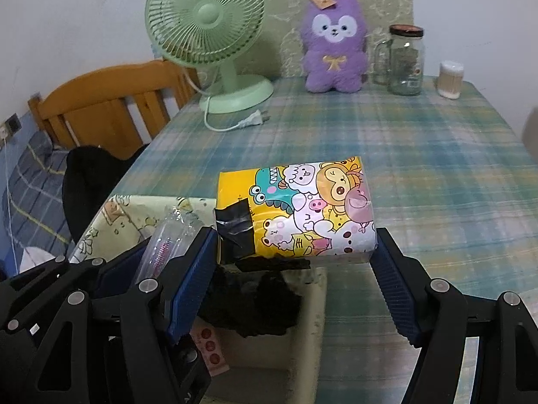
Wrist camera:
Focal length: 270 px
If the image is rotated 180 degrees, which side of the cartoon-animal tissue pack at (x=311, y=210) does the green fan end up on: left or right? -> right
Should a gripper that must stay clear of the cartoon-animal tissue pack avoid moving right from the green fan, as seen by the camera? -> yes
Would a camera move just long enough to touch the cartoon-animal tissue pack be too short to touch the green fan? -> yes
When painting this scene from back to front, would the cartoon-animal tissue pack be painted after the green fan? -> yes
